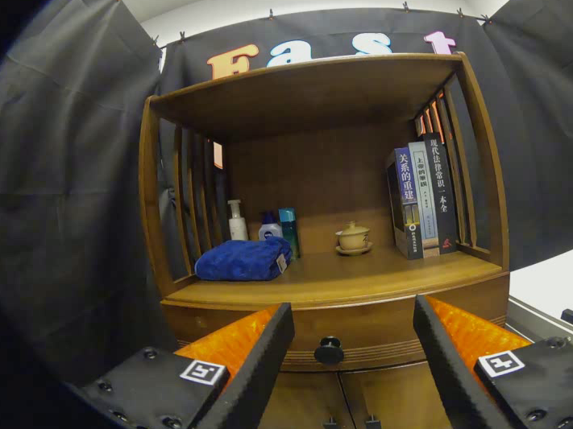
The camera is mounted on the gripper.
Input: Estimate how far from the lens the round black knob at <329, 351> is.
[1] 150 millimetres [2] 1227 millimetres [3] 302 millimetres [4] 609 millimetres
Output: [3]
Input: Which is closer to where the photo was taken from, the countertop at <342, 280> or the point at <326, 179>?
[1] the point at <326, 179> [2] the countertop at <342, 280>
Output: [2]
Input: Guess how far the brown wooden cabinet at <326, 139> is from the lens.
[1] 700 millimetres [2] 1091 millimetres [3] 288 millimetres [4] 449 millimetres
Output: [1]
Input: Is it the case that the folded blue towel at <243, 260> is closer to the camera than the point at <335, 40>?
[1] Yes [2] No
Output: [1]
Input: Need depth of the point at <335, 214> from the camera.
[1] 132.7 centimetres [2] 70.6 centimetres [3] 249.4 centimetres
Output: [2]
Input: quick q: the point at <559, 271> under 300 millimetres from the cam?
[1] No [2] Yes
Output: [1]
